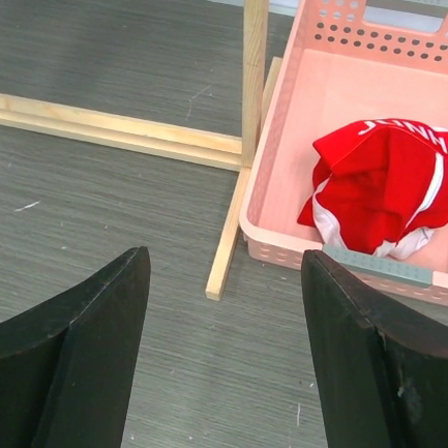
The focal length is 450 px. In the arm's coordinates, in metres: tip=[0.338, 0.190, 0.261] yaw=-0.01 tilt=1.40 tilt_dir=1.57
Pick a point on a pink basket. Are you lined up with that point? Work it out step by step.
Pink basket: at (366, 70)
Going straight down, the gripper lands at: (233, 379)
Offset right in the image ~ 0.153 m
Offset up in the image ~ 0.325 m
Image right, in the arm's axes = (cos(yaw), sin(yaw)) = (cos(-0.01), sin(-0.01)) = (1.000, -0.010)
Image up, in the arm's axes = (-sin(yaw), cos(yaw)) = (0.010, 1.000)
Move = offset right * image right + offset up * image up = 0.153 * (1.000, -0.010) + 0.325 * (0.010, 1.000) = (0.156, 0.323) m
Goal = tip + move = (0.338, 0.190) + (0.156, 0.323) = (0.494, 0.513) m
Distance to move = sqrt(0.156**2 + 0.323**2) = 0.359 m
Lined up (within 0.02 m)? 0.359 >= 0.02, so no
